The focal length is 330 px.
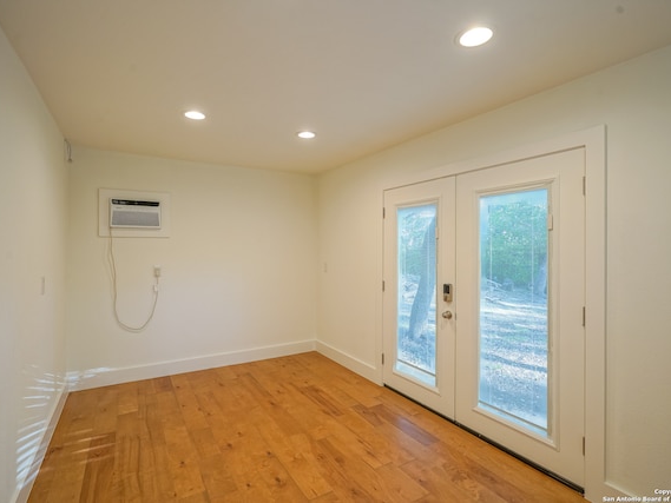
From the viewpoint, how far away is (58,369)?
283cm

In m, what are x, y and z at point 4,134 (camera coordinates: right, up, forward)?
(-1.58, 0.56, 1.55)

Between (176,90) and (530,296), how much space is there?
2.70 metres

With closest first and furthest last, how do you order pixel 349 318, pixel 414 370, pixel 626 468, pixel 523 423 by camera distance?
pixel 626 468 < pixel 523 423 < pixel 414 370 < pixel 349 318

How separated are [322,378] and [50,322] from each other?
8.25 feet

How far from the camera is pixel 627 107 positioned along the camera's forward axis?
185 cm

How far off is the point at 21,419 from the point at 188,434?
1.08 metres

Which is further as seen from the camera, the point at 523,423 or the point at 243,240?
the point at 243,240

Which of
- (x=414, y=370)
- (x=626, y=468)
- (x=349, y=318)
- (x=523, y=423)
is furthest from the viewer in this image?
(x=349, y=318)

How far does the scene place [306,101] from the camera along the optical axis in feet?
7.62

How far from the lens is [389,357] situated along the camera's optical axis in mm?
3411

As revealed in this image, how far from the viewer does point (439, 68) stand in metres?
1.91

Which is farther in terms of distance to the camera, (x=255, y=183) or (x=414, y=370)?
(x=255, y=183)

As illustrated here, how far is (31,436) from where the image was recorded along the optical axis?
1.98m

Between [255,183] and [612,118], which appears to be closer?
[612,118]

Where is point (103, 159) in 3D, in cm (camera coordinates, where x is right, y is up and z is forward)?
(-243, 96, 343)

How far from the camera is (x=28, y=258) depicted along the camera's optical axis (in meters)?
1.94

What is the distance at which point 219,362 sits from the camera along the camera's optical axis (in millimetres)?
4022

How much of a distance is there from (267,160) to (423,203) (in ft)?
6.31

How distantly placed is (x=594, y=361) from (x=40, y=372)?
3.50 meters

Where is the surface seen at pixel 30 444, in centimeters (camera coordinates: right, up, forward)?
(-183, -116, 195)

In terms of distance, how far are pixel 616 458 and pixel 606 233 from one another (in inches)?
48.6

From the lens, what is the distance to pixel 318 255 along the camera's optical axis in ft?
15.4
